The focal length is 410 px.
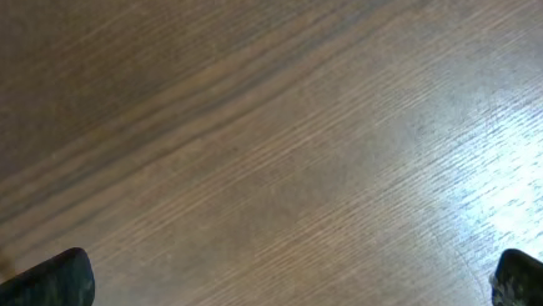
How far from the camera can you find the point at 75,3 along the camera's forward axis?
0.18 meters

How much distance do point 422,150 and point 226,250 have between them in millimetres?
114

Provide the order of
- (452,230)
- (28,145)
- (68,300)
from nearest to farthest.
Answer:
(68,300) → (28,145) → (452,230)

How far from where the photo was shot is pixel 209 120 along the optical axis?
19.9cm

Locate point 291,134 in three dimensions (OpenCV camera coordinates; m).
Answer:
(0.010, -0.010, 0.203)

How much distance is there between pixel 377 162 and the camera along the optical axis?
0.684 ft

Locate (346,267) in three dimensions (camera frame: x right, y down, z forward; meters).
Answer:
(0.041, 0.062, 0.220)

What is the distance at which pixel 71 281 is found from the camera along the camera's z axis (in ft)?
0.30

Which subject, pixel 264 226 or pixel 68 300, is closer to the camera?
pixel 68 300

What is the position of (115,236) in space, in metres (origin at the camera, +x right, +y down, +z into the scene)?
(-0.078, 0.042, 0.209)

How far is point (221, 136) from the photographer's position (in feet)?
0.66

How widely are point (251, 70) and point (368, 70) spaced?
0.06 m

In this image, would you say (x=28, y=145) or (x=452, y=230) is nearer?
(x=28, y=145)

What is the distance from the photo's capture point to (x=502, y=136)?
0.21m

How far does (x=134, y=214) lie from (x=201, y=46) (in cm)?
8.9

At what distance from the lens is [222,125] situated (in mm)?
200

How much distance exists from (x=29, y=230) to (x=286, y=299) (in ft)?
0.44

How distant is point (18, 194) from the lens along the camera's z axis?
0.20 m

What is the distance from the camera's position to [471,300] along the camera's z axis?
0.23m

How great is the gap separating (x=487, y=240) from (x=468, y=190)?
3.2cm

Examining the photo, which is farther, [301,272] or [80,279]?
[301,272]

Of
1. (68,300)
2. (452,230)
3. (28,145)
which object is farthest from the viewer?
(452,230)

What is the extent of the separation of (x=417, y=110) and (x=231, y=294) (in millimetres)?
137
